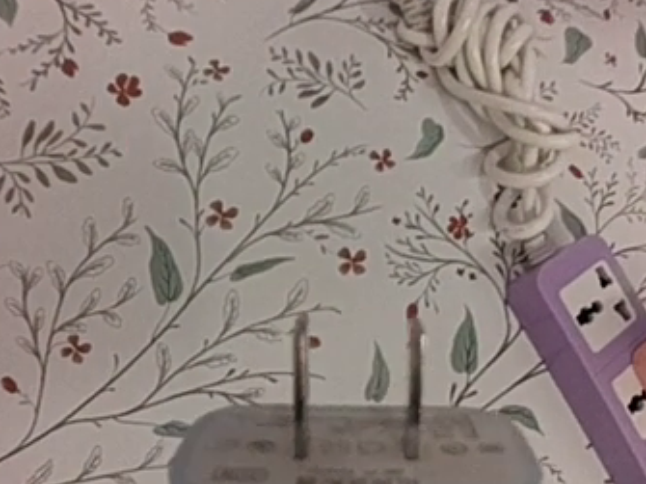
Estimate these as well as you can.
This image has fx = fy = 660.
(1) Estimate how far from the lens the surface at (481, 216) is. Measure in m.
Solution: The surface at (481, 216) is at a depth of 0.321m.
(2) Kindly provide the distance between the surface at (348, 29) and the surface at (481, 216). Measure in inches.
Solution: Between the surface at (348, 29) and the surface at (481, 216), the distance is 4.8in.
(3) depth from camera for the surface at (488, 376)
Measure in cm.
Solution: The camera is separated from the surface at (488, 376) by 29.7cm.
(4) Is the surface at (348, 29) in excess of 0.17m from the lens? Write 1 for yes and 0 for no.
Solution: 1
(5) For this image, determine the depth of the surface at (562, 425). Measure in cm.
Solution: The surface at (562, 425) appears at a camera distance of 29.8cm.
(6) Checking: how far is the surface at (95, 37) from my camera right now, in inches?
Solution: In camera coordinates, the surface at (95, 37) has a depth of 12.0in.
